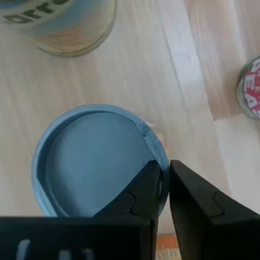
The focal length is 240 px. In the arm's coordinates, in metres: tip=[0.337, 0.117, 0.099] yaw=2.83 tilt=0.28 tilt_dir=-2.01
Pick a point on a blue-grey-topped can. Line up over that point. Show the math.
Blue-grey-topped can: pixel (97, 159)
Where the gripper would land: (165, 171)
Offset right in the image ≈ -0.034 m
Offset up in the image ≈ 0.004 m
Image right, in the arm's axes = (cos(yaw), sin(yaw)) = (cos(2.83), sin(2.83)) = (-0.952, 0.307)
Image up, in the arm's axes = (-sin(yaw), cos(yaw)) = (-0.307, -0.952)
Move = offset right · image right + offset up · image up = -0.034 · (-0.952, 0.307) + 0.004 · (-0.307, -0.952) = (0.031, -0.014) m
Target = tip + move = (0.337, 0.117) + (0.031, -0.014) = (0.368, 0.103) m
Length of the move = √(0.031² + (-0.014)²) = 0.034 m
Lined up already (within 0.02 m)? 0.034 ≥ 0.02, so no
